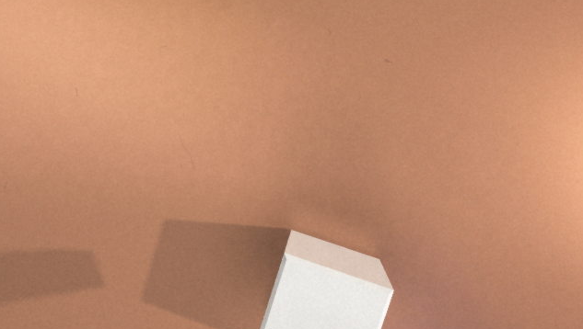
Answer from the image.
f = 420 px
[request] Say which is more distant from the camera: pixel (172, 230) or the block at pixel (328, 303).
[reply] Pixel (172, 230)
[request] How far does pixel (485, 315) lie from the point of view of this shot, in cm? A rough figure will do. Don't use digits.
[reply] Sixteen centimetres
[request] How far off is pixel (144, 14) from whoever took this picture, in cm? A rough figure will do. Don't use digits.
[reply] Sixteen centimetres
[request] what is distance of pixel (498, 311) to the camera
Use cm. A rough figure will do. Don't use digits.
[reply] Sixteen centimetres
[request] In this picture, how far from the camera is pixel (232, 255), in cm? A rough figure will do. Don't use digits.
[reply] Sixteen centimetres
[request] Say whether pixel (460, 44) is located less than 20 centimetres from the camera that shot this.
[reply] Yes
[request] how far away is pixel (354, 131) from the camera in this shot
Use cm. A rough figure will do. Don't use digits.
[reply] Fifteen centimetres
